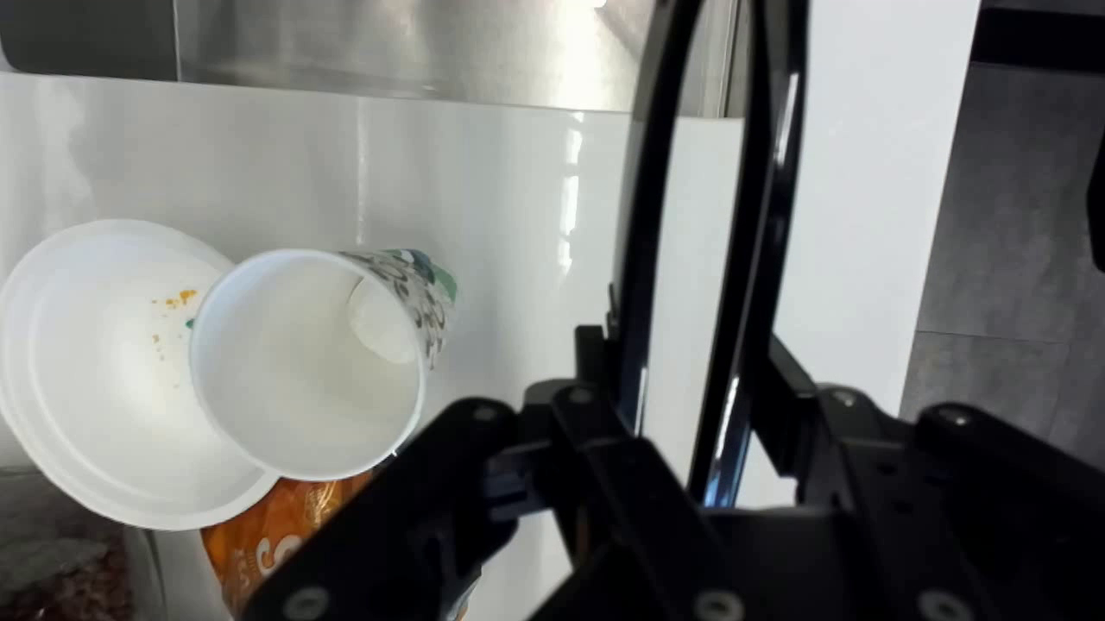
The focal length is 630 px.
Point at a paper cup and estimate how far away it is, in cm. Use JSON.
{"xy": [320, 329], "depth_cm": 31.5}
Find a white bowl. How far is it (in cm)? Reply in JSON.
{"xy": [116, 436], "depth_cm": 34.3}
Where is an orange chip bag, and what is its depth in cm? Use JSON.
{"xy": [251, 542], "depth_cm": 31.1}
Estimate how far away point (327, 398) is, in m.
0.290
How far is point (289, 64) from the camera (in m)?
0.332
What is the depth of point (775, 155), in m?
0.140
